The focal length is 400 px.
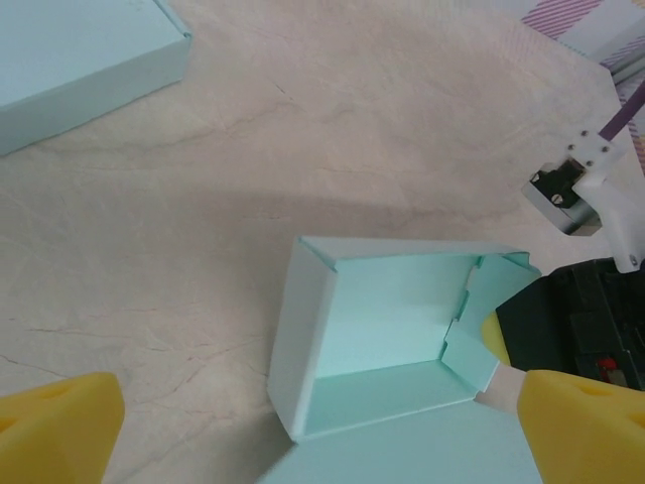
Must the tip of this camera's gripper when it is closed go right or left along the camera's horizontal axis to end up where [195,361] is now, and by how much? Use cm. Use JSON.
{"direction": "left", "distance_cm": 7.3}

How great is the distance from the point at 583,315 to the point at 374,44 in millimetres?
324

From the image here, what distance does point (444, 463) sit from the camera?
0.22 meters

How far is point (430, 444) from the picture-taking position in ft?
0.76

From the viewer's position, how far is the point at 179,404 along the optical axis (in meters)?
0.22

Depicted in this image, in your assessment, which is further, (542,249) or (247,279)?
(542,249)

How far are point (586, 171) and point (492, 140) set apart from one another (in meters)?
0.25

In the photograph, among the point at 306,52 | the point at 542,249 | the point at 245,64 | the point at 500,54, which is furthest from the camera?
the point at 500,54

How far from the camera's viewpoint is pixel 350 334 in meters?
0.26

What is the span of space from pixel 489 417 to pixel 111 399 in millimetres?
255

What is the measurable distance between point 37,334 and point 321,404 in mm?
161

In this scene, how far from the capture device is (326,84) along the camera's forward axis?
1.151ft

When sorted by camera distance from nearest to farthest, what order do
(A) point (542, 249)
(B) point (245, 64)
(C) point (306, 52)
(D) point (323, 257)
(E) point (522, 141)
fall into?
1. (D) point (323, 257)
2. (B) point (245, 64)
3. (C) point (306, 52)
4. (A) point (542, 249)
5. (E) point (522, 141)

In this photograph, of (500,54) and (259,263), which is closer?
(259,263)

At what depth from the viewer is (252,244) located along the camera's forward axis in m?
0.27

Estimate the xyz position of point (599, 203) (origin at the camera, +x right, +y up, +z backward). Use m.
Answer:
(0.147, 0.021, -0.204)

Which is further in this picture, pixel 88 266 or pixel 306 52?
pixel 306 52

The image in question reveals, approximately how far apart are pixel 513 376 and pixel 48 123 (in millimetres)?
394

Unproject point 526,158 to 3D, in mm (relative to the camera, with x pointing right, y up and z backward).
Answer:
(246, 99, -462)

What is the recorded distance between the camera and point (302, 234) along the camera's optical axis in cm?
29.3

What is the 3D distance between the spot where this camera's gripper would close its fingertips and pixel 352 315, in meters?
0.16

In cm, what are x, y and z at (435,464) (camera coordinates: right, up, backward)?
(6.6, -12.2, -21.6)

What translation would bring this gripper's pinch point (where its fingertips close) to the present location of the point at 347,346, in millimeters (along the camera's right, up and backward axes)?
(19, -32, -166)

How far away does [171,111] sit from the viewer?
10.83 inches

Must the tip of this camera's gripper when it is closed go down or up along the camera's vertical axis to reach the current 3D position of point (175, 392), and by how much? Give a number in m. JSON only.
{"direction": "down", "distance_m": 0.050}

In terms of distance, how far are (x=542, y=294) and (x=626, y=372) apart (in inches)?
2.10

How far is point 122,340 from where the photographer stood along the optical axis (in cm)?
21.9
